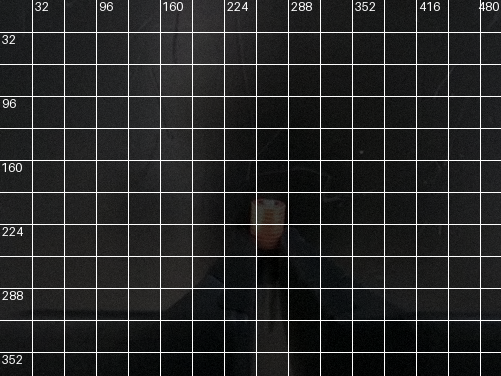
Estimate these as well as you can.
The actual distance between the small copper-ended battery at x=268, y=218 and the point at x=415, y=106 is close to 4.9cm.
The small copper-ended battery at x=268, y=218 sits 9.6cm from the camera.
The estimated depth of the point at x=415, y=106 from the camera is 9.1cm.
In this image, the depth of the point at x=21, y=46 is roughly 8.7cm.
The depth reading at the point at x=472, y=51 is 8.7cm.
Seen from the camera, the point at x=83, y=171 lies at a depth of 9.7cm.
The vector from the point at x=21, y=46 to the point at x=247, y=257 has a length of 8.2cm.
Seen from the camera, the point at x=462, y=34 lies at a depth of 8.5cm.
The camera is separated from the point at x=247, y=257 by 8.3cm.
